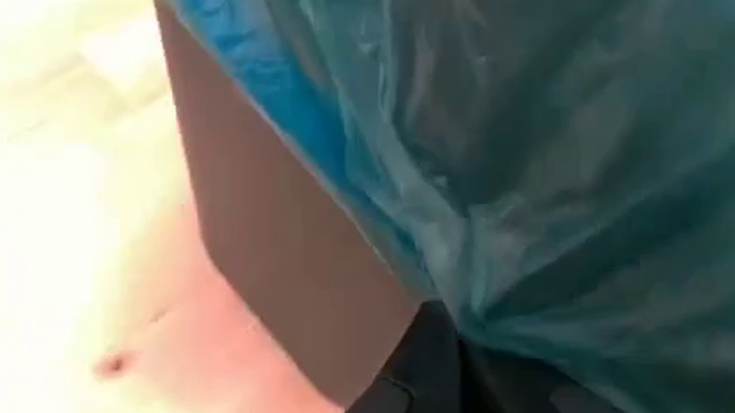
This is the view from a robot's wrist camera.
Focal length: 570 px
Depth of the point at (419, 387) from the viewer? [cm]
Looks like 6.9 cm.
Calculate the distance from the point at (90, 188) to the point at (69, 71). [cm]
Best guess: 6.2 cm.
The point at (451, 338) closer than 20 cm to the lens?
yep
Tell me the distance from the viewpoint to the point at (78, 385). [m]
About 0.230 m.
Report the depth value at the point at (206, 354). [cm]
25.0 cm.
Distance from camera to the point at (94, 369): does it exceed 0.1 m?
yep
